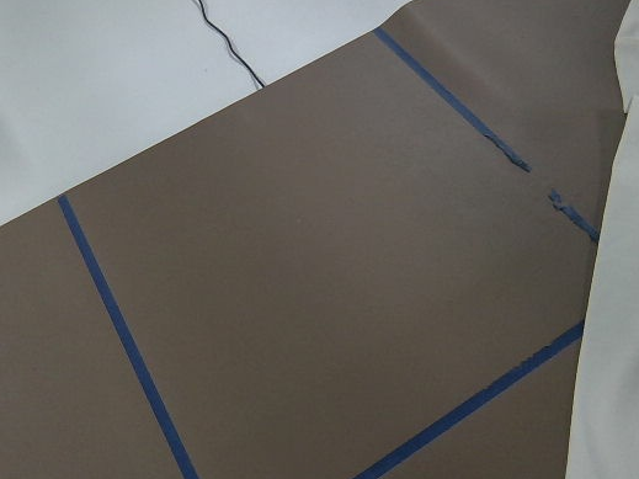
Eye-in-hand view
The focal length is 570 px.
### Distance of the surface at column 559, row 468 from the lens?
The camera is 0.424 m from the surface at column 559, row 468.

### The surface at column 463, row 463 is it farther from camera than the surface at column 140, row 189?
No.

### Tell me the distance from the viewpoint to the surface at column 91, row 209.
The depth is 0.583 m.

### distance from camera to the surface at column 531, row 246?
Estimated at 0.517 m.

### Looking at this photo, what's the depth of the surface at column 569, row 255?
Estimated at 0.509 m.

### What's the depth to the surface at column 499, row 95?
It's roughly 0.607 m from the lens.

